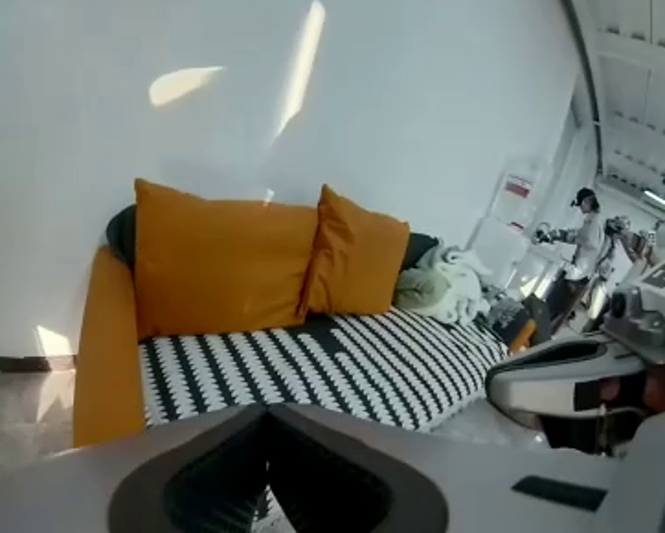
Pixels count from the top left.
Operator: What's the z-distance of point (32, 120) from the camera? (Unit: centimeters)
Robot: 31.1 cm
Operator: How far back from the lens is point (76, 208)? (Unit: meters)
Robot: 0.463 m
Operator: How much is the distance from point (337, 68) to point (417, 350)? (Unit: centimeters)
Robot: 89.5 cm
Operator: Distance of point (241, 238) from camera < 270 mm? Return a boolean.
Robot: False
